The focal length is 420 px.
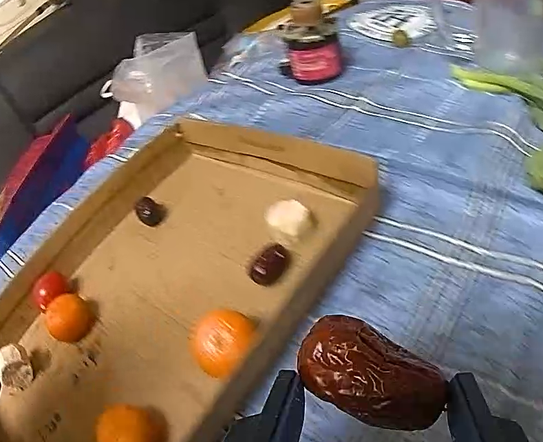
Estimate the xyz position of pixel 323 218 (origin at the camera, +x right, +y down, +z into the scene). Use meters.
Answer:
(0.035, -0.002, 0.287)

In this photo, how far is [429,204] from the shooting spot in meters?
0.273

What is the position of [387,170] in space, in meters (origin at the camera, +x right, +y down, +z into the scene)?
(0.084, -0.038, 0.303)

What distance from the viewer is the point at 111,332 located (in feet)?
0.868

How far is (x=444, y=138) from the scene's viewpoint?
319 mm

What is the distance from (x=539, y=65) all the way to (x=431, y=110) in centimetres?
13.1

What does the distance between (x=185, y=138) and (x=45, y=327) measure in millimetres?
202

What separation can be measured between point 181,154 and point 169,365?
209 mm

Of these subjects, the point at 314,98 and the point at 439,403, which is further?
the point at 314,98

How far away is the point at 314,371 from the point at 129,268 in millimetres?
226

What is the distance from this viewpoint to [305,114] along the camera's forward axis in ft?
1.292

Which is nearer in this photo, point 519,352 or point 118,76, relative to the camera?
point 519,352

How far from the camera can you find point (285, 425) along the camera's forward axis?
9.2 centimetres

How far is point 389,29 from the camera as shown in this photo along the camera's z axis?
502 mm

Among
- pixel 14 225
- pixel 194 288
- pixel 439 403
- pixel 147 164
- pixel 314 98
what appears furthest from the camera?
pixel 14 225

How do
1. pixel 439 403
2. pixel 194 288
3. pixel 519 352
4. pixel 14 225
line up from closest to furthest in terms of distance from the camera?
pixel 439 403, pixel 519 352, pixel 194 288, pixel 14 225

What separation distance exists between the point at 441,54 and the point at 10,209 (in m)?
0.729

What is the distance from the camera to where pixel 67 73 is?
100.3cm

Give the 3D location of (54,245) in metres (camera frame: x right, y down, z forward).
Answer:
(-0.178, 0.014, 0.311)

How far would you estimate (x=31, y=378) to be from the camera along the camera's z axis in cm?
25.5

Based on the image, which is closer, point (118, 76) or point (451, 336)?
point (451, 336)

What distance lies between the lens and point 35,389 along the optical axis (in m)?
0.250

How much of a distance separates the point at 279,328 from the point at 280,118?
0.787 ft
